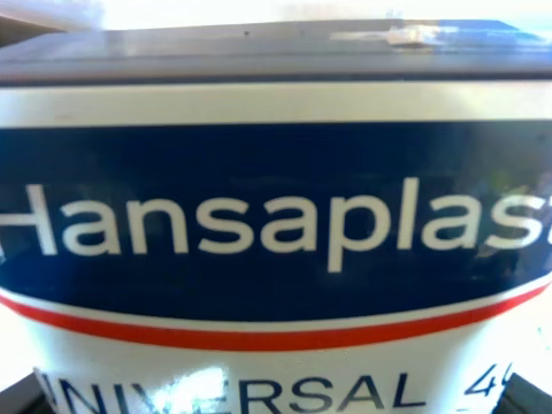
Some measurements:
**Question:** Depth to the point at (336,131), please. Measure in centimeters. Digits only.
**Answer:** 4.0

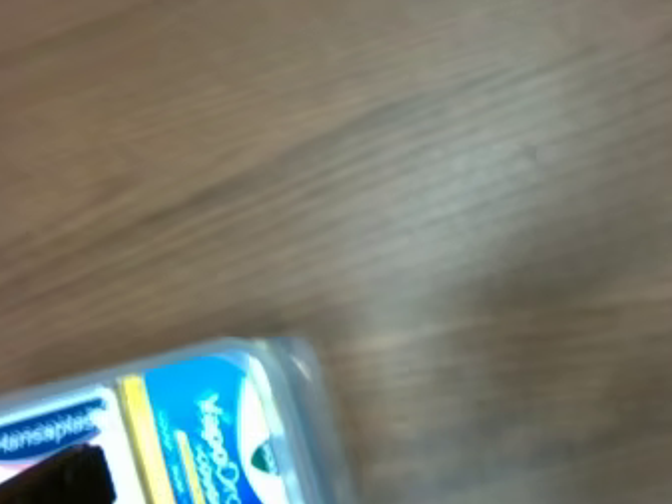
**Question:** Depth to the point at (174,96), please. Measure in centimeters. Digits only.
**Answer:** 37.0

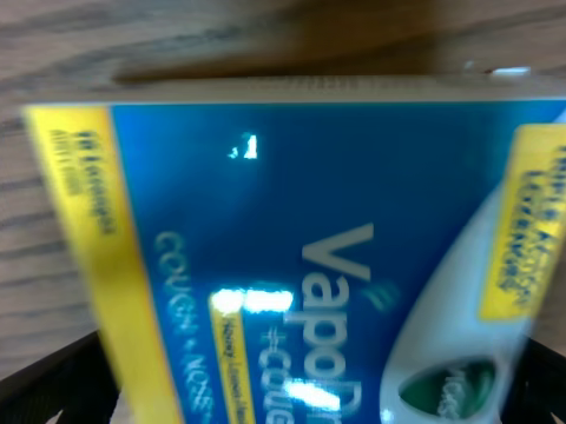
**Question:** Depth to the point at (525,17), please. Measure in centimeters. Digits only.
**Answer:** 6.9

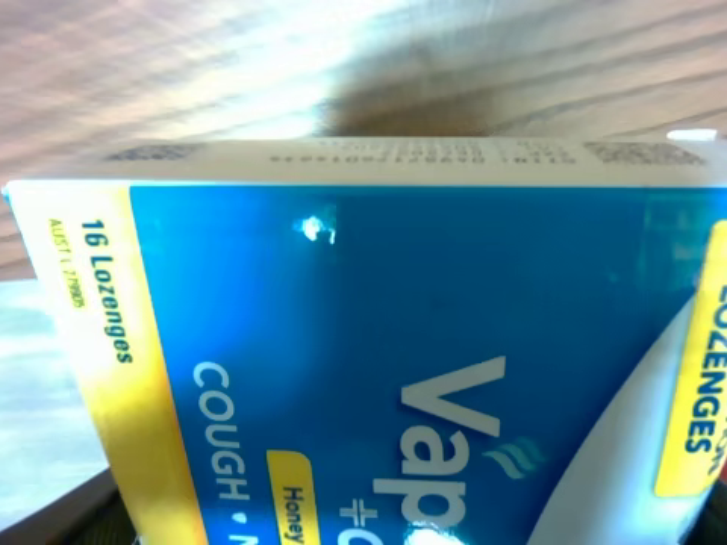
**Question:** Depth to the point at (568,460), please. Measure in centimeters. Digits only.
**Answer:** 5.6

